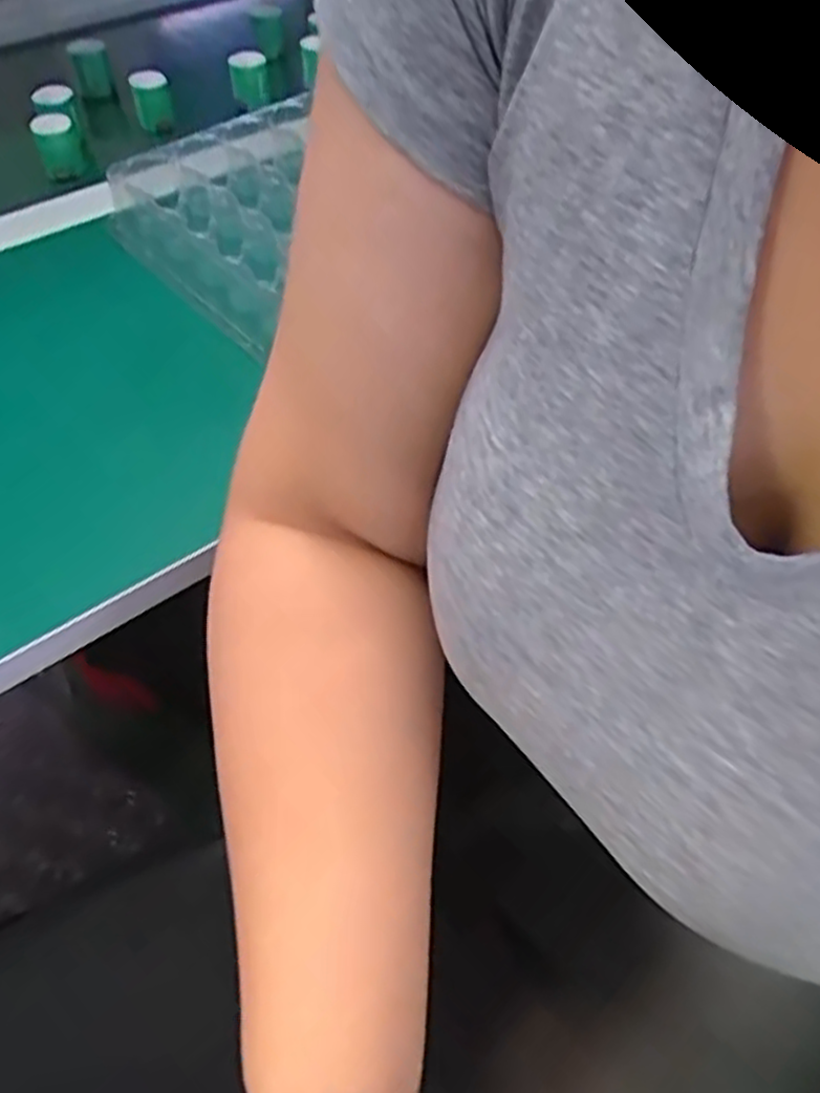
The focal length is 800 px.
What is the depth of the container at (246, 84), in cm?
66.9
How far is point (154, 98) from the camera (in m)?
0.623
